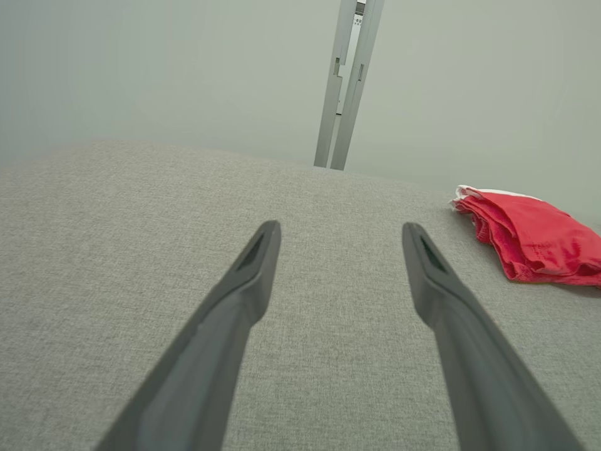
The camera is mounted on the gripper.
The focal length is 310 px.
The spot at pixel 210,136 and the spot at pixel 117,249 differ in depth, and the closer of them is the spot at pixel 117,249.
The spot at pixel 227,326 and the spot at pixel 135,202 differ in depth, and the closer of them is the spot at pixel 227,326.
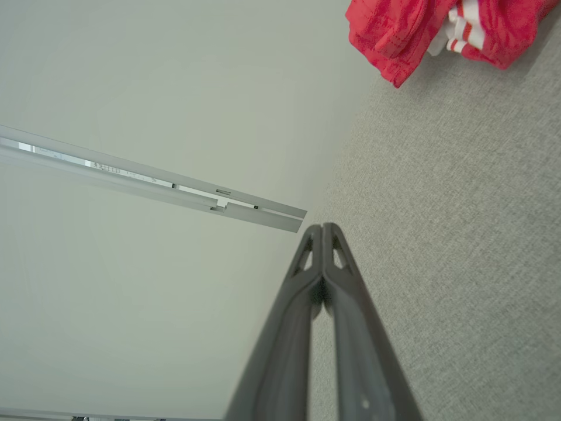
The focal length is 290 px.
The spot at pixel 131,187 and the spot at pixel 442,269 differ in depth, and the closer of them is the spot at pixel 442,269.
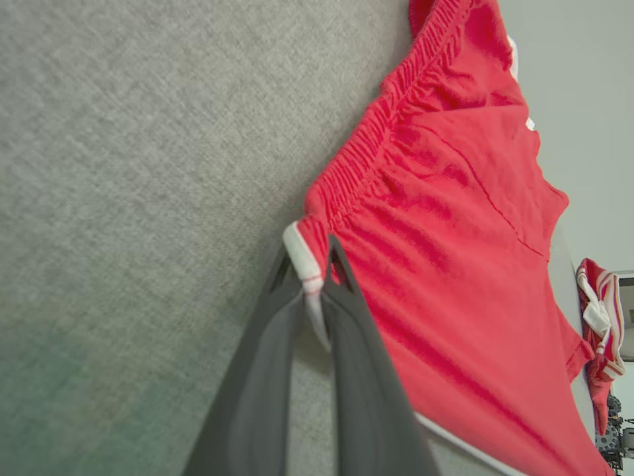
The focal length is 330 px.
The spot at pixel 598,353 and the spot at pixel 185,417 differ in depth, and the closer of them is the spot at pixel 185,417.
